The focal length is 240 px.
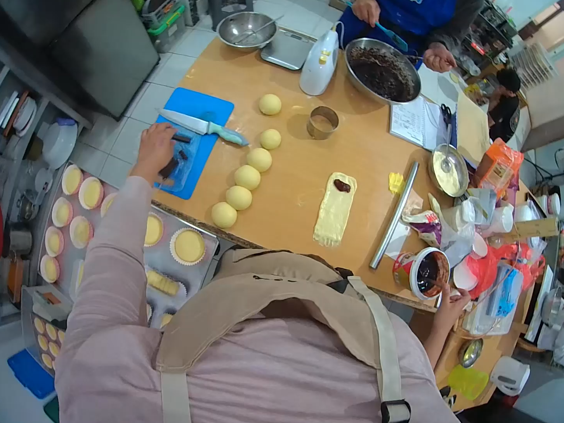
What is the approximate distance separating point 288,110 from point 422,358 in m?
0.642

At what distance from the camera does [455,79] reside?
5.350 feet

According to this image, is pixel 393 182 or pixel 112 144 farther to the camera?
pixel 112 144

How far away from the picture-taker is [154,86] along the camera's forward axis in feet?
4.270

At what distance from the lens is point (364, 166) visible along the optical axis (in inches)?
25.26

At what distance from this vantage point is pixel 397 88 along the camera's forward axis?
0.649 meters

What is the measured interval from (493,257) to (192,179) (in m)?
0.909

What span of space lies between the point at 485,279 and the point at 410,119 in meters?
0.591

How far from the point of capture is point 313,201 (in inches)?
24.17

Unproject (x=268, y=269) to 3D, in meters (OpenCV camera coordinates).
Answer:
(-0.022, 0.094, 0.378)

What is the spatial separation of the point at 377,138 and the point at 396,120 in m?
0.109

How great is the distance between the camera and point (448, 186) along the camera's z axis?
62.5 cm

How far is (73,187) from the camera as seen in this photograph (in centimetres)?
51.9

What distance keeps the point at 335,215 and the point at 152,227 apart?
0.475 meters

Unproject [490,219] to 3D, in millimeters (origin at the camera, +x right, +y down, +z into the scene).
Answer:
(638, 20, 523)

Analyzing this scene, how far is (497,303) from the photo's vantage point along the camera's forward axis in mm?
551

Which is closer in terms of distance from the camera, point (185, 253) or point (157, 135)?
point (157, 135)

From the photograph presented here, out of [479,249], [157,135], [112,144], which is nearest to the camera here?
[157,135]

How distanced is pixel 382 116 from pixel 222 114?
1.595ft

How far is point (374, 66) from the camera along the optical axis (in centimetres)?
67.1

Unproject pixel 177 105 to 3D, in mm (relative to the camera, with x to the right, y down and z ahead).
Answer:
(-302, -306, 593)

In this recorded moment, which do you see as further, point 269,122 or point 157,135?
point 269,122

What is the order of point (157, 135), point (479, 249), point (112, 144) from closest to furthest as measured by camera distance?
point (157, 135) → point (479, 249) → point (112, 144)
